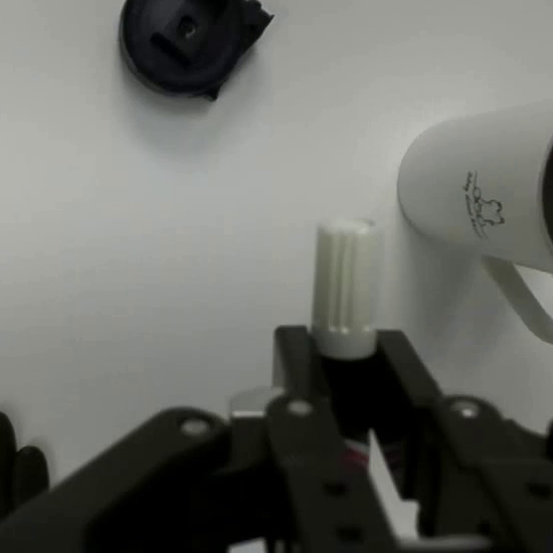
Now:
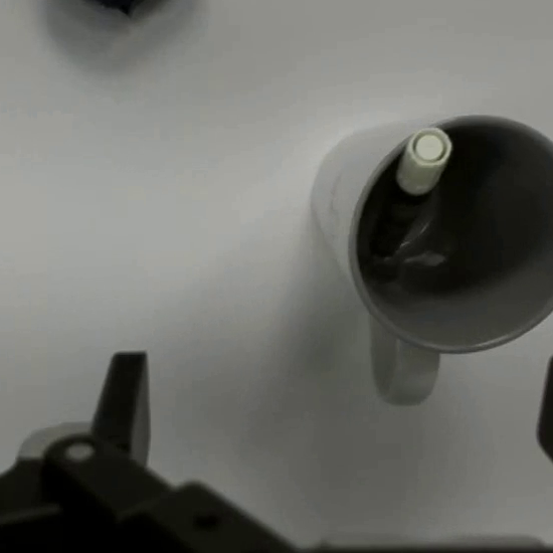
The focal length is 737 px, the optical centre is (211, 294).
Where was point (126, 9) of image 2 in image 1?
[213, 93]
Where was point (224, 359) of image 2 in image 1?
hidden
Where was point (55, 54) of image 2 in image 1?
[144, 150]
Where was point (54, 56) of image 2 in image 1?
[143, 152]
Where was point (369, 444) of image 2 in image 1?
hidden
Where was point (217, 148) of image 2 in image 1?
[301, 196]
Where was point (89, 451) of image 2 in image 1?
on the gripper
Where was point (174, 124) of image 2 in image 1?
[260, 185]
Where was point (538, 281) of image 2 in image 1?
out of view
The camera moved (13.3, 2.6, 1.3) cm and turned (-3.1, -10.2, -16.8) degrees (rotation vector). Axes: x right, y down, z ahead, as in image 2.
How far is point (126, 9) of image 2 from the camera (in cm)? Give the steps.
In image 1: (213, 93)
Lens distortion: small
Corrected for the turn = (213, 93) rotated by (3.1, 10.2, 16.8) degrees = (412, 74)
Parallax in x = 412 − 126 = 286 px
Pixels from centre = 412 − 211 = 201 px
Depth = (focal length × move right − pixels from centre × move ahead) / parallax = (737 × 13.3 − 201 × 1.3) / 286 = (9802.1 − 261.3) / 286 = 9540.8 / 286 = 33.4 cm
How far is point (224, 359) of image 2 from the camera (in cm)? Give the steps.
In image 1: hidden, so can't triangulate
Estimated depth ≈ 40.6 cm
